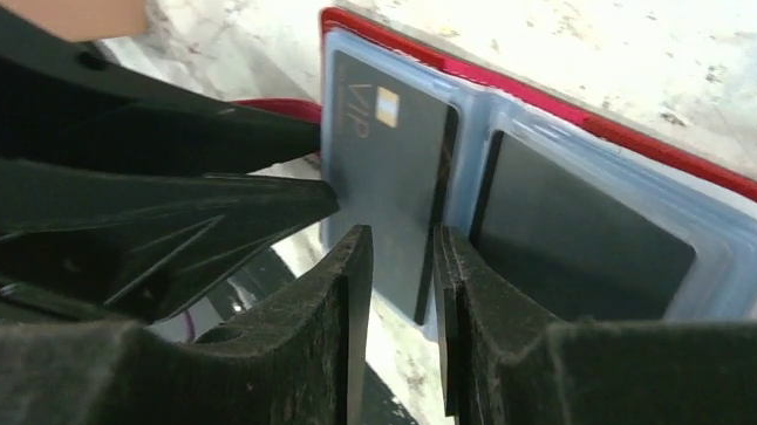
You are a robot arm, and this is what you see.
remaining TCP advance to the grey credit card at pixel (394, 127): 1 in.
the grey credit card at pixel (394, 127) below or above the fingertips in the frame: Above.
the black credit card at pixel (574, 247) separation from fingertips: 2 in.
